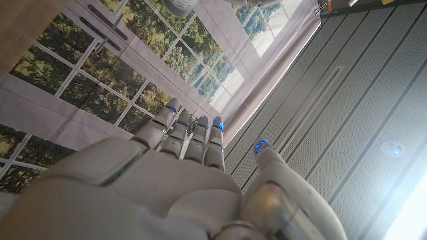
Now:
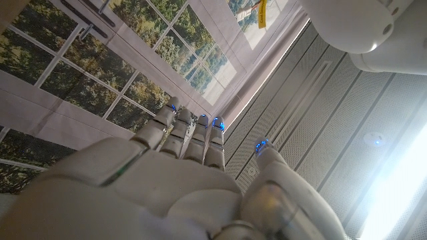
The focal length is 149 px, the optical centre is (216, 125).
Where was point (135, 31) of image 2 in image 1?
[145, 43]
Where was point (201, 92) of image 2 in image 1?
[209, 99]
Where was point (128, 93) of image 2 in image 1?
[138, 101]
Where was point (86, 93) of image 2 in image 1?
[100, 102]
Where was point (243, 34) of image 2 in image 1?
[250, 42]
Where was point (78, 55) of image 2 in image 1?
[93, 66]
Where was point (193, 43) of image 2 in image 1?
[201, 52]
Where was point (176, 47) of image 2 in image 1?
[184, 56]
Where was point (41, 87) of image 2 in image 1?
[60, 97]
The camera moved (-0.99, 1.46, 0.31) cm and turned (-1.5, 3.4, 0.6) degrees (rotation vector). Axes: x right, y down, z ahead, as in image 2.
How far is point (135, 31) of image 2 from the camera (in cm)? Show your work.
Same point in image 1: (145, 43)
Lens distortion: small, but non-square pixels can throw off triangulation
Estimated depth ≈ 55.6 cm
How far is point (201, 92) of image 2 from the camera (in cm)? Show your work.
Same point in image 1: (209, 99)
Lens distortion: small
Without the rotation = (209, 99) rotated by (1.5, -3.4, -0.6) degrees = (200, 95)
Shift in y = 95 − 92 = 3 px, too small to triangulate
Estimated depth ≈ 79.5 cm
